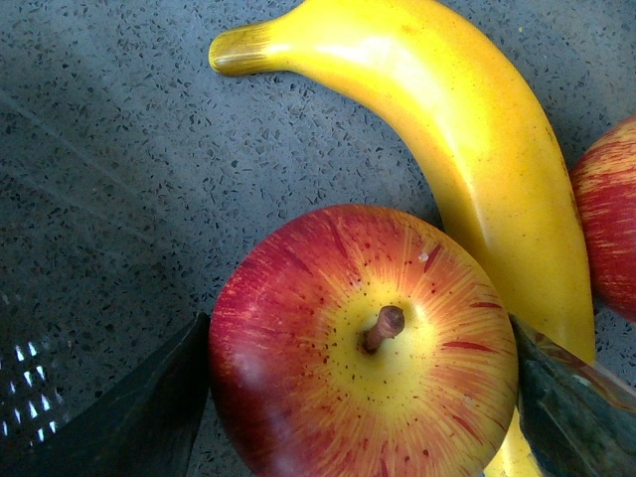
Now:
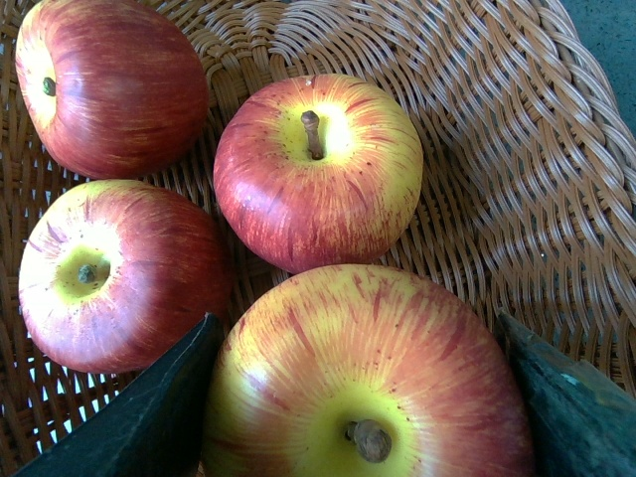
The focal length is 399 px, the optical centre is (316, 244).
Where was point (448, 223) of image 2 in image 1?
out of view
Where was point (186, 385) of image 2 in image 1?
on the gripper
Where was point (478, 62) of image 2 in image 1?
out of view
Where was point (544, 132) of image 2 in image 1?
out of view
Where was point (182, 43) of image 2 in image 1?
out of view
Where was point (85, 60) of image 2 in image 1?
out of view
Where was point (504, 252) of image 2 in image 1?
out of view
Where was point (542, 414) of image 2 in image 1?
on the gripper
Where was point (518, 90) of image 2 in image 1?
out of view
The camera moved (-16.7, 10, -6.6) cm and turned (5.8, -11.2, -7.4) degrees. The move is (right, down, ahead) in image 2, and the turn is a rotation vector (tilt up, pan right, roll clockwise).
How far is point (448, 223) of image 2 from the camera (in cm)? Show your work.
Match in image 1: out of view, so can't triangulate
Depth ≈ 17.9 cm
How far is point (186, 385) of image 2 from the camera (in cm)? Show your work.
Match in image 1: it moves with the camera, so can't triangulate
Depth ≈ 7.7 cm
